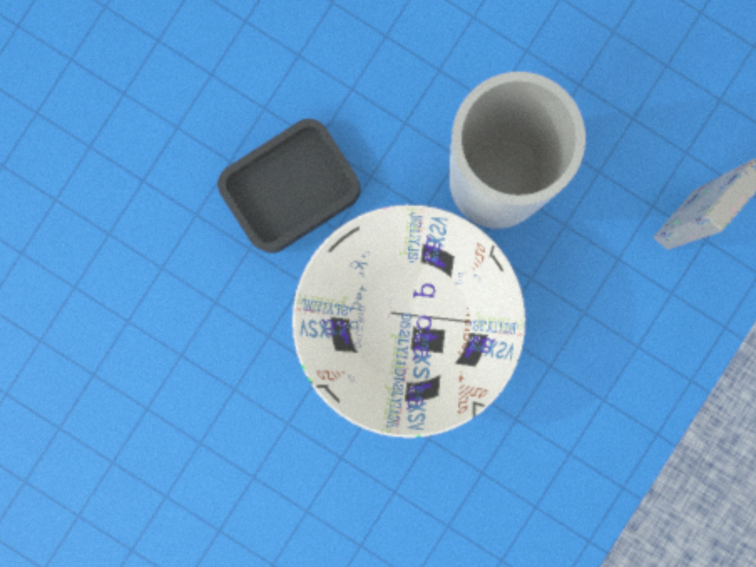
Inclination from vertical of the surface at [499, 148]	90 degrees
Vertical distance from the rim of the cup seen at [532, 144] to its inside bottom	9cm
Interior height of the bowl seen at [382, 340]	4cm
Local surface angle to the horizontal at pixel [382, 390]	53 degrees
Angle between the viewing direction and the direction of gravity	5 degrees
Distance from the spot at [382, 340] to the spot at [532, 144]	14cm
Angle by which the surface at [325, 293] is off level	58 degrees
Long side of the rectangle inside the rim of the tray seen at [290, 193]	6cm
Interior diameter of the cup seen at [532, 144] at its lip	5cm
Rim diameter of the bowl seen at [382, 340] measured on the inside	12cm
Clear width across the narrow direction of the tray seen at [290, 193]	5cm
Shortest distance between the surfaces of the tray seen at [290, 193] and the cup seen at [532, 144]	5cm
